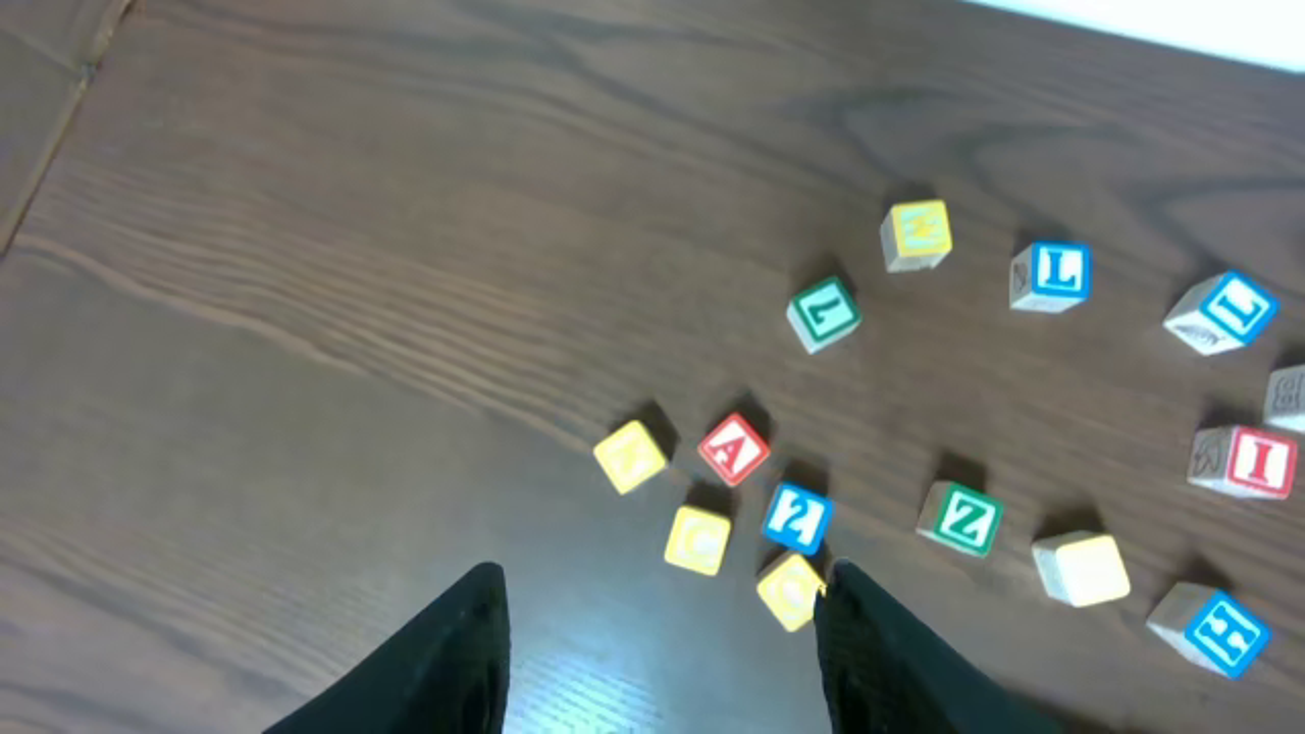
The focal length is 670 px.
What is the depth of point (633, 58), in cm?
44.0
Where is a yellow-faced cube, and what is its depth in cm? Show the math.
Position in the image: (633, 459)
Opposite edges: (606, 471), (654, 440)
Size in the image = √((654 - 606)² + (471 - 440)²) = 57 px
True size ≈ 3.2 cm
Distance from the camera = focal length × true size / size in the image = 670 × 3.2 / 57 = 37.6 cm
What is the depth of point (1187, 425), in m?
0.369
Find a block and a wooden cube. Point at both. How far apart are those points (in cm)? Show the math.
Block: at (1197, 620), depth ≈ 32.5 cm
Wooden cube: at (1075, 557), depth ≈ 33.6 cm
Gap across the image ≈ 6.1 cm
Depth gap = 33.6 - 32.5 = 1.1 cm
Straight-line distance = √(gap across the image² + depth gap²) = √(6.1² + 1.1²) = 6.2 cm
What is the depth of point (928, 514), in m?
0.359
